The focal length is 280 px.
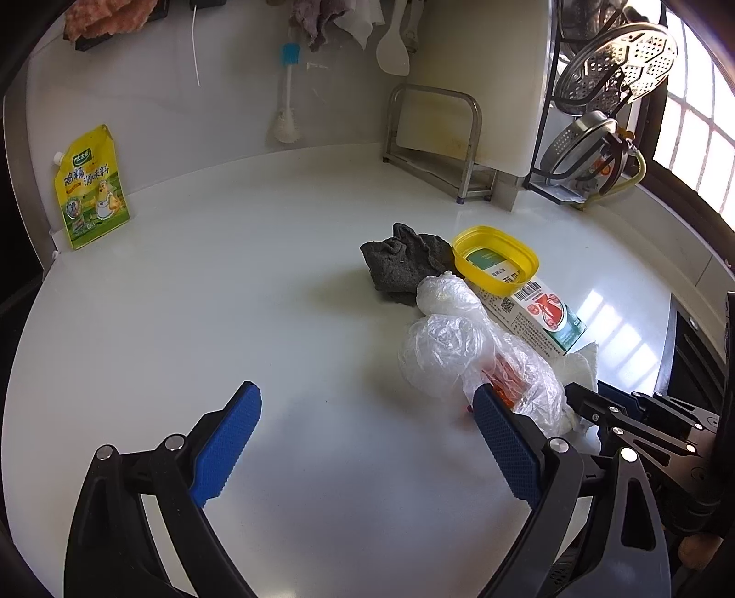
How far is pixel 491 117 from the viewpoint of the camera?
287 mm

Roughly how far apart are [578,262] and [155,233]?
0.588 meters

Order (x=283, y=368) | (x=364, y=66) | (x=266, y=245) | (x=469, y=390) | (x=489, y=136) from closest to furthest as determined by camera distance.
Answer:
1. (x=469, y=390)
2. (x=283, y=368)
3. (x=266, y=245)
4. (x=489, y=136)
5. (x=364, y=66)

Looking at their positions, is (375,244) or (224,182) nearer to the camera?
(375,244)

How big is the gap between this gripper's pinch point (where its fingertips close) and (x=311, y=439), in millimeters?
51

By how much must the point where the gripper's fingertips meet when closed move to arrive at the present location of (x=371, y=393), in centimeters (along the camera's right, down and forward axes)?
(0.3, 1.8, 3.8)

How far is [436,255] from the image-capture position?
0.217 metres

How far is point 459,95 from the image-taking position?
300 millimetres

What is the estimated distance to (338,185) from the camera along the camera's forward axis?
0.402 meters

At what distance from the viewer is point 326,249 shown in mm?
275

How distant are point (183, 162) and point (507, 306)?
48.6cm

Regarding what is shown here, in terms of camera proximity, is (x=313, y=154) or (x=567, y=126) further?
(x=313, y=154)

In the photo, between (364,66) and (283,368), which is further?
(364,66)

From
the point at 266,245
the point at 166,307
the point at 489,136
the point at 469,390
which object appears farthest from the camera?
the point at 489,136

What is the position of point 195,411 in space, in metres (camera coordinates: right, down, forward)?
(-0.108, 0.065, 0.143)

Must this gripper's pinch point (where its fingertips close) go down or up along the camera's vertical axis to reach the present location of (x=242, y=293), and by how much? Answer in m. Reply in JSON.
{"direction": "up", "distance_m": 0.047}

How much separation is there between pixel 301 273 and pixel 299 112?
13.15 inches

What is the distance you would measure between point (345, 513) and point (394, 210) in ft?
1.087

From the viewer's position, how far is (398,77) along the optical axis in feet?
1.303

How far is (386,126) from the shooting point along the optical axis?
1.537 feet

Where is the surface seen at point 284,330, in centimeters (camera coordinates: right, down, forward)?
(-6.1, 1.6, 19.8)

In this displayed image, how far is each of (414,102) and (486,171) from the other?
17.6 centimetres

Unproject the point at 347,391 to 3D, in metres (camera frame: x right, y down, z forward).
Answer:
(-0.013, 0.051, 0.168)

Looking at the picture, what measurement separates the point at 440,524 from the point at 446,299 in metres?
0.133

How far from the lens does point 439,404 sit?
0.543ft

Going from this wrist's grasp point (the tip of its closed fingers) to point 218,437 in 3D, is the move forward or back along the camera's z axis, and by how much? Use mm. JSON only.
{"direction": "back", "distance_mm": 57}

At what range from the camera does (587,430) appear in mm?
147
